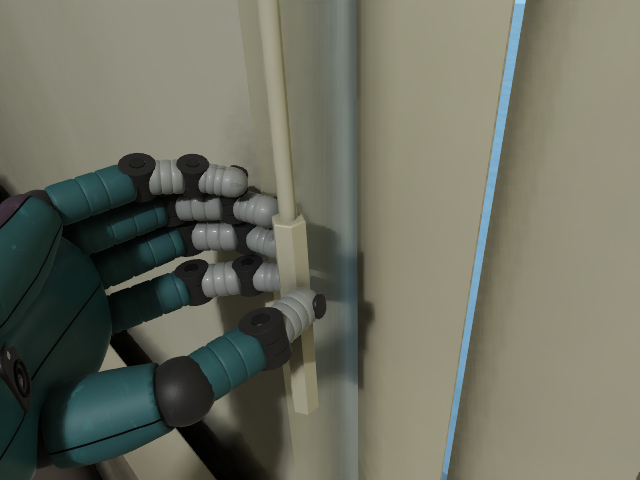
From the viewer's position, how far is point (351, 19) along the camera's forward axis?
23.9 centimetres

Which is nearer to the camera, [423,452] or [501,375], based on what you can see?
[501,375]

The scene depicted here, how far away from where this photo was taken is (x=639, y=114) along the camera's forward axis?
5.57 inches

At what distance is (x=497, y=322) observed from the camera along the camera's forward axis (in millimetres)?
226

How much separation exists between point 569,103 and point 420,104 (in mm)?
56

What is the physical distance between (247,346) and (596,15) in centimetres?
15.0

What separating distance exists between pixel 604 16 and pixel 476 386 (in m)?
0.183

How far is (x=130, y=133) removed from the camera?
1.130ft

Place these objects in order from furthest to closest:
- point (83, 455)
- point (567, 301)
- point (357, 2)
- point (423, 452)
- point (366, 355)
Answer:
point (366, 355)
point (423, 452)
point (357, 2)
point (567, 301)
point (83, 455)

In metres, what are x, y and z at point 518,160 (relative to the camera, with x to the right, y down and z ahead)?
(0.076, -0.031, 0.188)

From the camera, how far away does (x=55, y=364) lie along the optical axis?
0.165m

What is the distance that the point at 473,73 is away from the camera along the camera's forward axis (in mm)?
172

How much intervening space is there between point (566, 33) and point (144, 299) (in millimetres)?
187

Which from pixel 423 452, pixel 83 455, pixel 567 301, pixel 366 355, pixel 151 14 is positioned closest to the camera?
pixel 83 455

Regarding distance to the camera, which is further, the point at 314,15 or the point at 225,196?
the point at 314,15

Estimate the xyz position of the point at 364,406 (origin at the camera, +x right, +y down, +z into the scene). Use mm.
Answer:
(32, 121, 355)

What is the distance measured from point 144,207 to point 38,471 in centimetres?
89.3

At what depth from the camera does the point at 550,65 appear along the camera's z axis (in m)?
0.163

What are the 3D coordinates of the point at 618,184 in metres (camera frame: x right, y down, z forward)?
(0.094, -0.017, 0.153)

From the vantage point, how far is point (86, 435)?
5.90 inches

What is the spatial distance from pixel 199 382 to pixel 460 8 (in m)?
0.152

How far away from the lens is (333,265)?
0.998 feet
